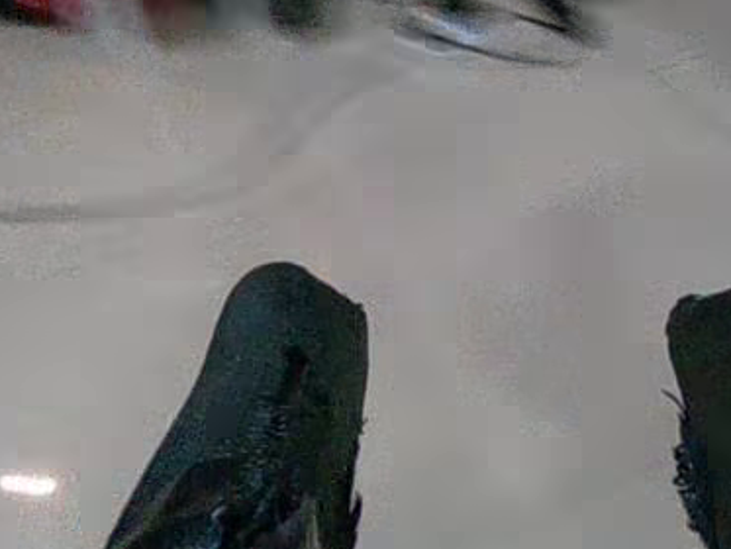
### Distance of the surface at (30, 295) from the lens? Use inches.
About 38.9 in.

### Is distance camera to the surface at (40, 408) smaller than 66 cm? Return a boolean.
false

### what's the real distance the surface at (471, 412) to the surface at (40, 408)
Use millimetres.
About 462 mm, straight-line.

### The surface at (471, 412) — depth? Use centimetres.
I'd say 79.5 cm.

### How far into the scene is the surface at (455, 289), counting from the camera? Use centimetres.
About 88.6 cm.

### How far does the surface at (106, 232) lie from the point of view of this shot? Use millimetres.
Depth: 1036 mm.

